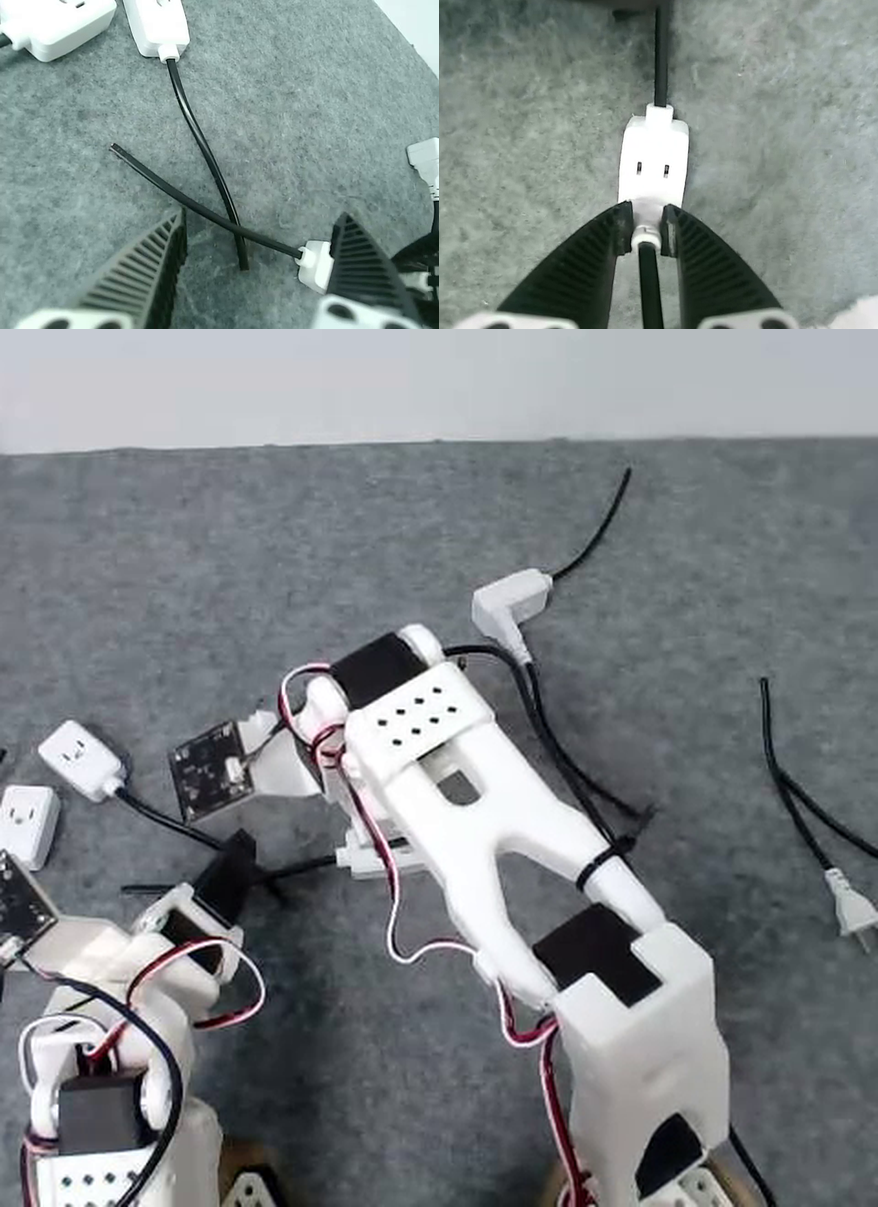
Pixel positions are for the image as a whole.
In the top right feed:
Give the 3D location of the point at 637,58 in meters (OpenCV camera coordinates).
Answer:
(-0.009, -0.045, 0.144)

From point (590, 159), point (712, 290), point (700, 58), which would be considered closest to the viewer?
point (712, 290)

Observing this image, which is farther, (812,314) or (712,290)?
(812,314)

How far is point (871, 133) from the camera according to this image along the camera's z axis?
16.3cm

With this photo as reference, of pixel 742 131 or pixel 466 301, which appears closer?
pixel 742 131

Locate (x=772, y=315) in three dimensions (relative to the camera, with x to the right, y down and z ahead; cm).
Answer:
(2.5, 3.4, 7.6)

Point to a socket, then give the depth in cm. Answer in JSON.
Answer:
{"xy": [654, 156], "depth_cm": 14.7}

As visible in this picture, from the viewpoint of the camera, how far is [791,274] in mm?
206

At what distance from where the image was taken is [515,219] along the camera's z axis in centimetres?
18.0

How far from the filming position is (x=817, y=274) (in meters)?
0.21

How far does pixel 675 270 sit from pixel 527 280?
12.5cm

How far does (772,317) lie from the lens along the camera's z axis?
76 mm

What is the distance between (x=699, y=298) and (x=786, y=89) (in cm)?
10.5

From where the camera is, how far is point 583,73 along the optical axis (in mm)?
147

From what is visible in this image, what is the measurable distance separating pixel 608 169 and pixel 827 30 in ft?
0.38

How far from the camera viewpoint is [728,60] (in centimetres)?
14.4

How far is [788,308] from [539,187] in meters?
0.17

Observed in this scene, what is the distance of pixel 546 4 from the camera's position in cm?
13.4
